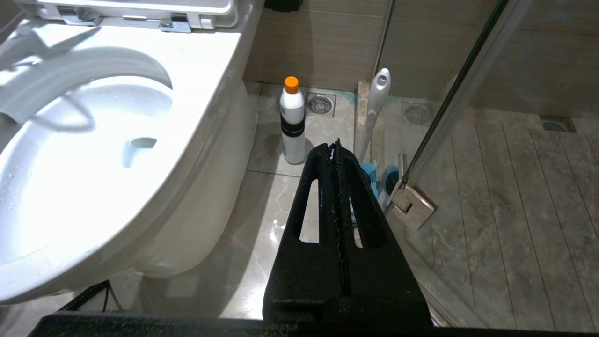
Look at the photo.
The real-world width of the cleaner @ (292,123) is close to 2.4 inches.
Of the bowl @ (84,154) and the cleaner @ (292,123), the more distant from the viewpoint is the cleaner.
